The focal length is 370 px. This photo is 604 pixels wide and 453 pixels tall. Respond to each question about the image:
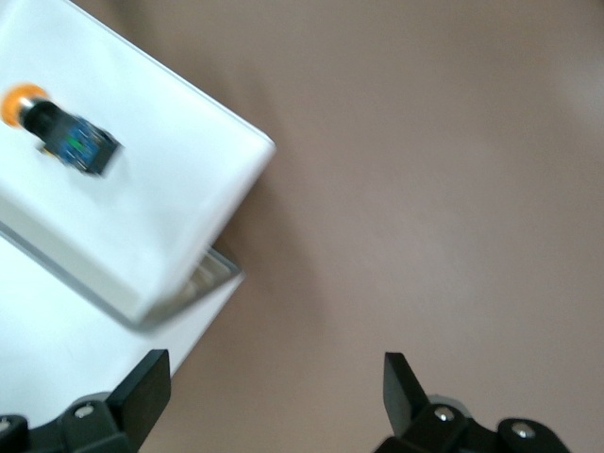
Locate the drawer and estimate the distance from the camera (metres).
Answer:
[161,237], 0.308 metres

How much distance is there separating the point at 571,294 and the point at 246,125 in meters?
0.46

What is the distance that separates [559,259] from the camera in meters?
0.47

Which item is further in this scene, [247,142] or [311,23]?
[311,23]

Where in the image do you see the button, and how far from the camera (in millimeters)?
(66, 132), 274 millimeters

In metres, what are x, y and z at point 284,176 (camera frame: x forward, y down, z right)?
(0.501, -0.070, -0.027)

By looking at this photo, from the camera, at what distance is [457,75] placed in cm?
47.2

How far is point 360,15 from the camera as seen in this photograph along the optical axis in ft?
1.58

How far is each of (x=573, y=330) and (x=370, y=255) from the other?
0.918 feet

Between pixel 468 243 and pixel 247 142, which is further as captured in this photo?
pixel 468 243

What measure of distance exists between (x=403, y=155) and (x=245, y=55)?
0.26 meters

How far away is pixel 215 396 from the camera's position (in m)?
0.52

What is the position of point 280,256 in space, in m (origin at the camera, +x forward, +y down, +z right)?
(0.506, 0.039, -0.033)

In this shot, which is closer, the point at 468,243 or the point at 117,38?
the point at 117,38

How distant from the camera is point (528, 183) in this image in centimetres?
46.9

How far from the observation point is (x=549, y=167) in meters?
0.47

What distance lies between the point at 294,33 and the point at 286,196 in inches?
8.71

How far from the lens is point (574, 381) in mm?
473

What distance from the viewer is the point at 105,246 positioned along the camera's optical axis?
313mm
